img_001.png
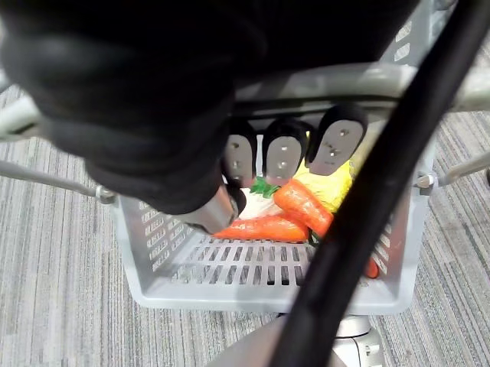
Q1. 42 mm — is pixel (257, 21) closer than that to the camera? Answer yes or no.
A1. no

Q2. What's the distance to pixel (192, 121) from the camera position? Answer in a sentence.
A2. That's 63 mm.

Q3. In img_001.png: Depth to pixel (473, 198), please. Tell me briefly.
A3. Close to 588 mm.

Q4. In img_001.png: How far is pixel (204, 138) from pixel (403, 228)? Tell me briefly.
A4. Approximately 209 mm.

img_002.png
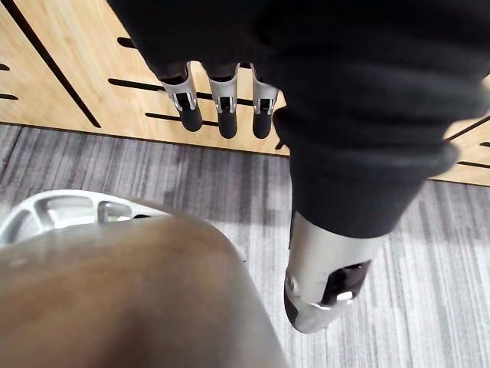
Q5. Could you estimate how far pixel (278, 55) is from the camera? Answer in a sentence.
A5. It's roughly 62 mm from the lens.

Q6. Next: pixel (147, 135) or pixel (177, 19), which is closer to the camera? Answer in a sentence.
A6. Pixel (177, 19) sits closer.

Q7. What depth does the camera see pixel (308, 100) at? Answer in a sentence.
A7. It's about 61 mm away.

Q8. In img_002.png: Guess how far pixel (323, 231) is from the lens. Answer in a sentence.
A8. The camera is 77 mm from pixel (323, 231).

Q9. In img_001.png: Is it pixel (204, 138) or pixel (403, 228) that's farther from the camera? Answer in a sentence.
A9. My answer is pixel (403, 228).

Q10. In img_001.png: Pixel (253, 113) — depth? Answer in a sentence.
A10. The depth is 91 mm.

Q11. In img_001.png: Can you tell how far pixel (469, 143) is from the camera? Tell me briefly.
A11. Approximately 648 mm.

